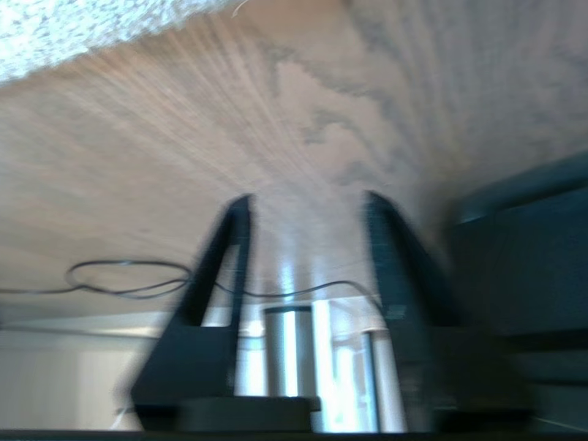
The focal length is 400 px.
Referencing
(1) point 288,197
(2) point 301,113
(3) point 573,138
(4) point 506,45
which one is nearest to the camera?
(4) point 506,45

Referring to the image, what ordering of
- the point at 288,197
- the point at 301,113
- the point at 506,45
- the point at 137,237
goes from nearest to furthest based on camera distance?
1. the point at 506,45
2. the point at 301,113
3. the point at 288,197
4. the point at 137,237

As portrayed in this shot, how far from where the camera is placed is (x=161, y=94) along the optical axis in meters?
0.268

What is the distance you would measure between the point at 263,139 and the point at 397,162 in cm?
13.6

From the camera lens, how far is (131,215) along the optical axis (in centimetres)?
47.5

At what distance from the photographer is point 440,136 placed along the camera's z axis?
1.133 feet

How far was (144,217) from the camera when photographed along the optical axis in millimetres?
487

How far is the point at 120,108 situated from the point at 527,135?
0.332m

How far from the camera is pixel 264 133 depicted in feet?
1.061

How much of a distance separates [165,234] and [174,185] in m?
0.170

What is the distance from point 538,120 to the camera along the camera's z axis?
33.1 cm

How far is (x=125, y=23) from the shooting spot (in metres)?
0.196

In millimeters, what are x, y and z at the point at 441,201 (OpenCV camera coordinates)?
(173, -22, 478)

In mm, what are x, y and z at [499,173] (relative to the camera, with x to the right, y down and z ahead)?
(209, -47, 416)

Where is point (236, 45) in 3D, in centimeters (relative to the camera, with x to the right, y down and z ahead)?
(-3.4, -10.2, 23.2)

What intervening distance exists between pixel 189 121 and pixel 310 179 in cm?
14.8

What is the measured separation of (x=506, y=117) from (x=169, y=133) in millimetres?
268

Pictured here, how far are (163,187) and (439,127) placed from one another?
0.877 ft

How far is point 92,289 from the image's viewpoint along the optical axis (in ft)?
2.836

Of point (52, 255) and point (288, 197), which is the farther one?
point (52, 255)

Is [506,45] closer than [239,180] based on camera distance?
Yes

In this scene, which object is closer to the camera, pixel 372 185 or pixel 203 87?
pixel 203 87

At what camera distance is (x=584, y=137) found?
0.363 m
